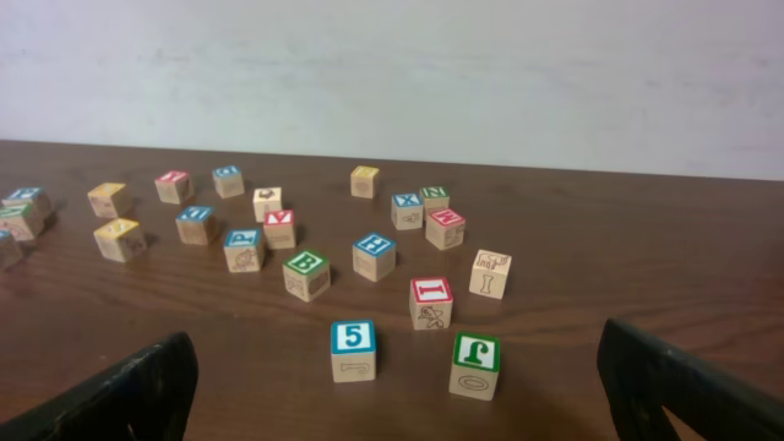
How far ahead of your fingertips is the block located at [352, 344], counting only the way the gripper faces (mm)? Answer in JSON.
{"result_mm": 137}
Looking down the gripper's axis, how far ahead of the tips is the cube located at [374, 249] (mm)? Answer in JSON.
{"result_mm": 248}
